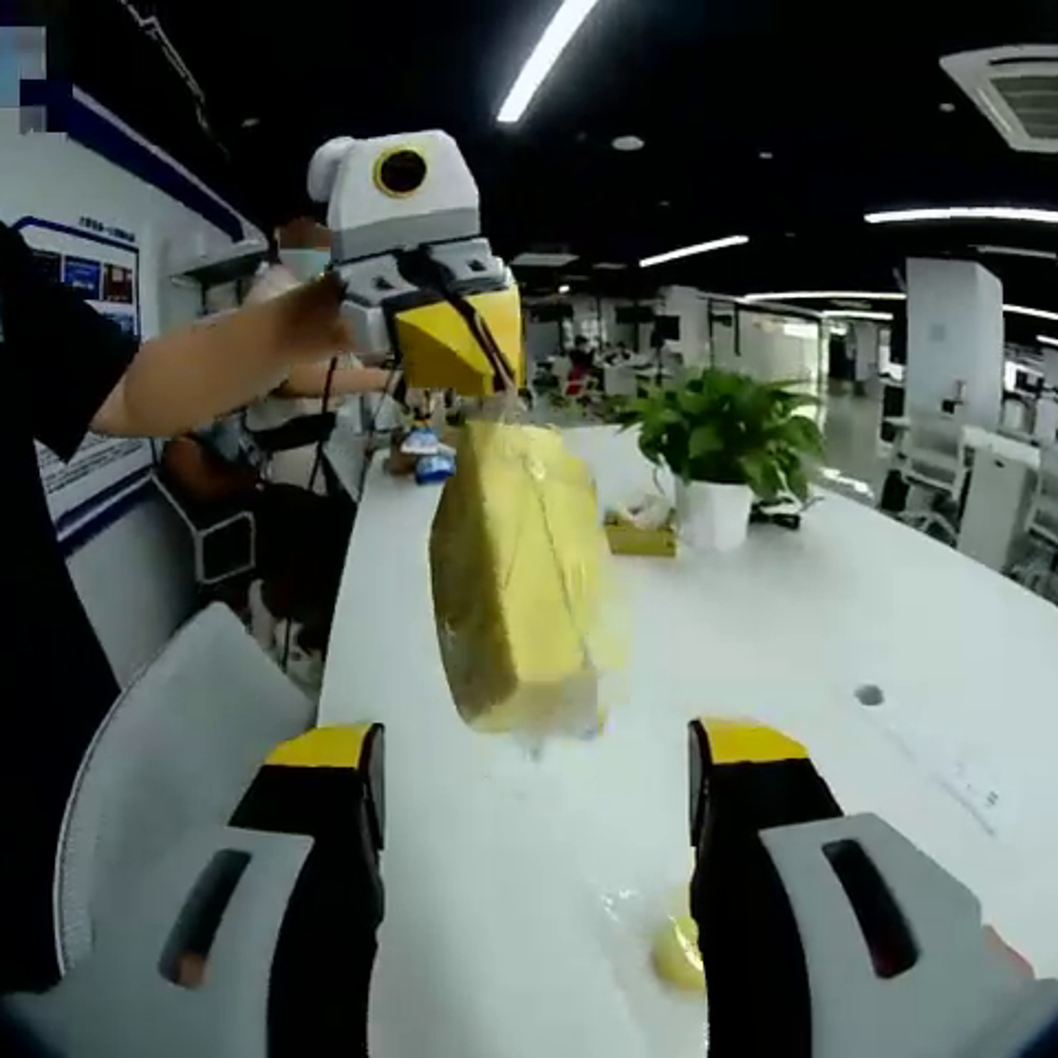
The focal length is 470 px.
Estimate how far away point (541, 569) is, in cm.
11.3
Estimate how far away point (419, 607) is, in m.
0.675
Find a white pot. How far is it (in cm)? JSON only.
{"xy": [715, 508], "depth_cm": 74.9}
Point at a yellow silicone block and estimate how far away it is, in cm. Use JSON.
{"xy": [519, 552], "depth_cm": 11.7}
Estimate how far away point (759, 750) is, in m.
0.083
